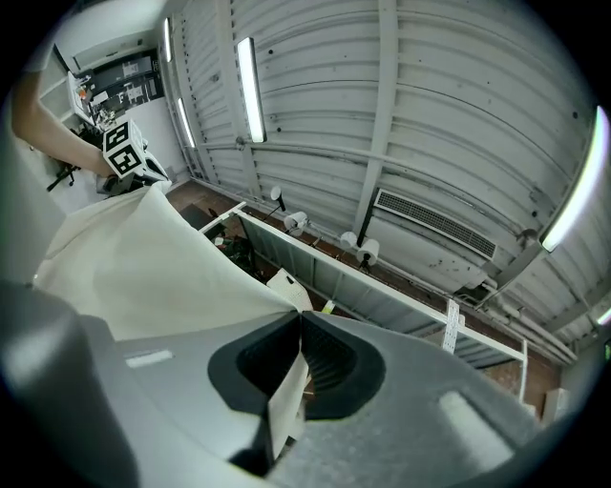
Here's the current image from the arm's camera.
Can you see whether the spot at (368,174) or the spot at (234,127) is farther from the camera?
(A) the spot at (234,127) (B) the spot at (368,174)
A
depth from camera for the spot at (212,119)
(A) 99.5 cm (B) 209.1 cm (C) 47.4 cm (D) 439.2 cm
B
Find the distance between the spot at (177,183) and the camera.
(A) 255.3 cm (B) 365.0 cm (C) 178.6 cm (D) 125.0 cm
B
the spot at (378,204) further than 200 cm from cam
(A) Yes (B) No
B
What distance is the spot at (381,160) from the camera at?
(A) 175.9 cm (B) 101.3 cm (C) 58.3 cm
B
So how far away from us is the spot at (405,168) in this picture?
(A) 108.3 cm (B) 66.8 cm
A
